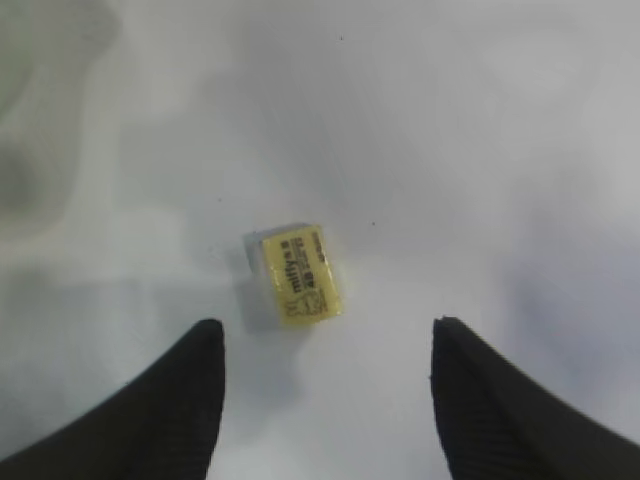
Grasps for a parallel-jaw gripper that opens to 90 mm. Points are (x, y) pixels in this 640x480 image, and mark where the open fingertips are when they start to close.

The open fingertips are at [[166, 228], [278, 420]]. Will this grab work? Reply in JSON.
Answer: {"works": false, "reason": "misses"}

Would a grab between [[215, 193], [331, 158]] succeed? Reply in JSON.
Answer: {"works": false, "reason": "misses"}

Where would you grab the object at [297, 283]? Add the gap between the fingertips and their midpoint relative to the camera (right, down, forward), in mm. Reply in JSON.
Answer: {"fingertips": [[240, 293], [359, 260]], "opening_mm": 44, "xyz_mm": [-7, 19, 177]}

